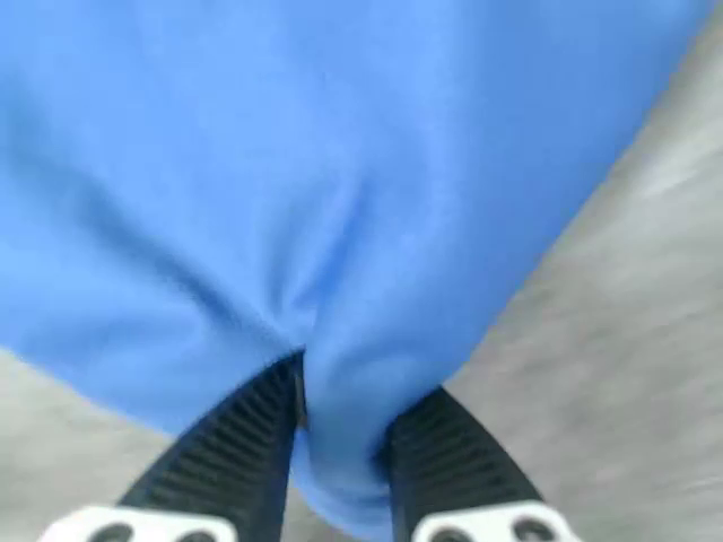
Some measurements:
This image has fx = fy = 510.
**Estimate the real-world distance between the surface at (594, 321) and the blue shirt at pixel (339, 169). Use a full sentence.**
In the real scene, the surface at (594, 321) and the blue shirt at pixel (339, 169) are separated by 8 cm, point to point.

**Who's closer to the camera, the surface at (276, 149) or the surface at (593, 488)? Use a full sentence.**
When the surface at (276, 149) and the surface at (593, 488) are compared by distance to the camera, the closer is the surface at (276, 149).

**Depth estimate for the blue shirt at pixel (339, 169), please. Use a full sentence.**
Measured from the camera, the blue shirt at pixel (339, 169) is 12 cm away.

